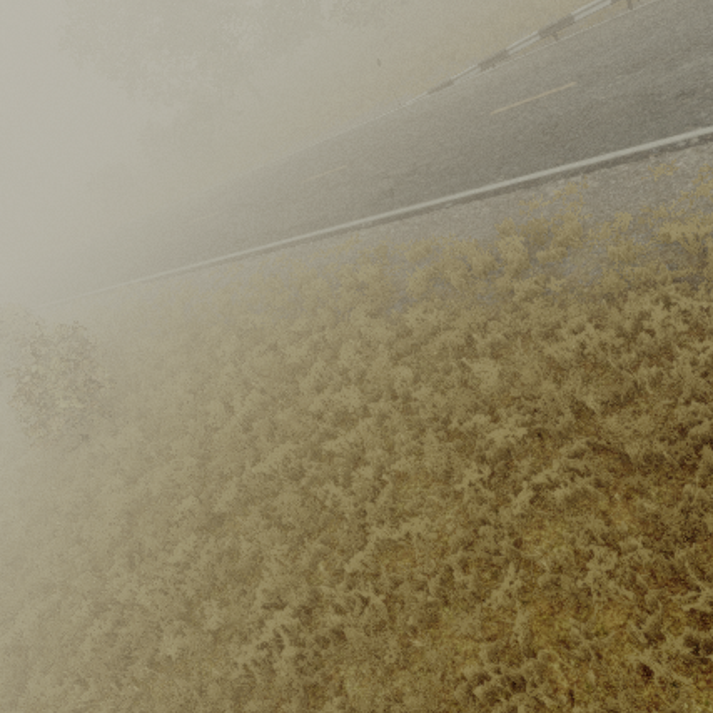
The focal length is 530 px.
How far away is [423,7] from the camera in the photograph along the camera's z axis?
28.2 meters

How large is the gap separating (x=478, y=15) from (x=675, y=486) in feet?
73.9

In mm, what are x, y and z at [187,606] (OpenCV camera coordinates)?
(-2973, 4343, 9209)

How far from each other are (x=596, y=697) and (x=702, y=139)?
9506 mm

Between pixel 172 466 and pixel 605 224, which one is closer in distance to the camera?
pixel 605 224

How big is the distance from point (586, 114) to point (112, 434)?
14.7 metres

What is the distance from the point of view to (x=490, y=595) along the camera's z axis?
7.07 metres

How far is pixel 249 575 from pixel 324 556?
4.88ft

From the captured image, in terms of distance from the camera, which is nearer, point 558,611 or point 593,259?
point 558,611

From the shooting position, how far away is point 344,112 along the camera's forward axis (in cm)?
2313

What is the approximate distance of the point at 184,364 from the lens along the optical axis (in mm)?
14875

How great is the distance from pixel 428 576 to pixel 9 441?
1613cm

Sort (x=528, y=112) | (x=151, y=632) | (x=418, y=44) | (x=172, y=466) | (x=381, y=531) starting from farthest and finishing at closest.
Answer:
(x=418, y=44) > (x=528, y=112) > (x=172, y=466) > (x=151, y=632) > (x=381, y=531)

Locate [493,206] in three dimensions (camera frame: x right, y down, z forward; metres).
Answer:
(3.06, -3.48, 12.57)

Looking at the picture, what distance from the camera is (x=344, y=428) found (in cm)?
1028

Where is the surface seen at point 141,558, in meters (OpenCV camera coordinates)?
(-4.45, 4.13, 10.69)

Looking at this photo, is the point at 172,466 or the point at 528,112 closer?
the point at 172,466

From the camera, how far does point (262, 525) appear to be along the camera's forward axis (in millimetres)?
9473

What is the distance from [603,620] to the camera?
6342 mm

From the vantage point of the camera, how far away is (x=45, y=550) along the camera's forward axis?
1230 cm

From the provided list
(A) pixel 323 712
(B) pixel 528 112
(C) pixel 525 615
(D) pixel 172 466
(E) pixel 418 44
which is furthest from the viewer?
(E) pixel 418 44

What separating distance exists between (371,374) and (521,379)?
2926 millimetres

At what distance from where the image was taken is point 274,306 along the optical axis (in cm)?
1482
